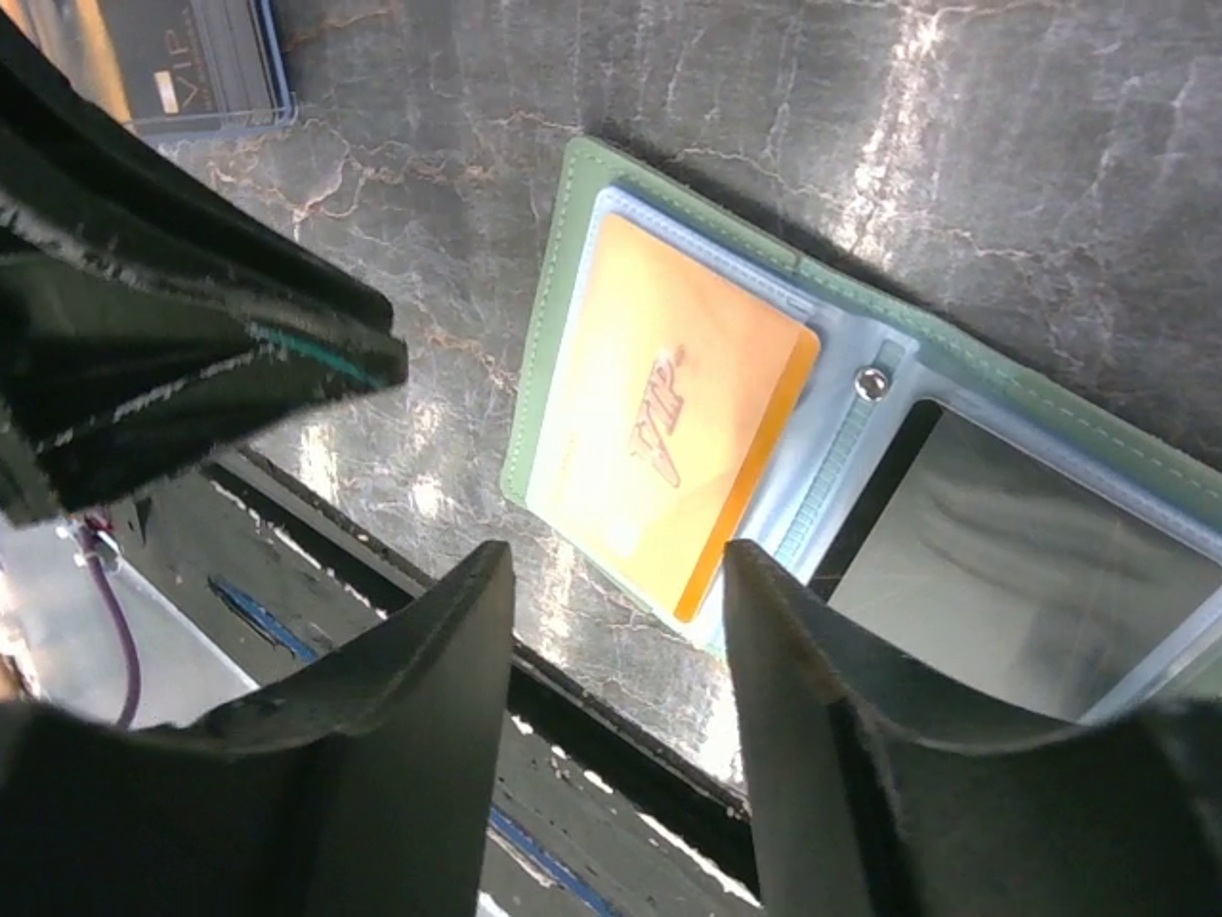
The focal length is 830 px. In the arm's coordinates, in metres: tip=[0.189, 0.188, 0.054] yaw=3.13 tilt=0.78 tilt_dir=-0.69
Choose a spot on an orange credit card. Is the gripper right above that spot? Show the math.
Orange credit card: at (682, 362)
Going straight down, the gripper lands at: (735, 478)
Gap right in the picture ≈ -0.012 m
Gap up in the picture ≈ 0.025 m
Picture right, in the arm's axes = (cos(yaw), sin(yaw)) = (cos(3.13), sin(3.13)) = (-1.000, 0.012)
Picture up, in the arm's axes = (-sin(yaw), cos(yaw)) = (-0.012, -1.000)
Move = gap right × picture right + gap up × picture up = -0.012 × (-1.000, 0.012) + 0.025 × (-0.012, -1.000) = (0.012, -0.025) m
Target = tip + move = (0.189, 0.188) + (0.012, -0.025) = (0.201, 0.163) m
Length of the move = √(0.012² + (-0.025)²) = 0.028 m
Lined up (within 0.02 m)? 0.028 ≥ 0.02, so no
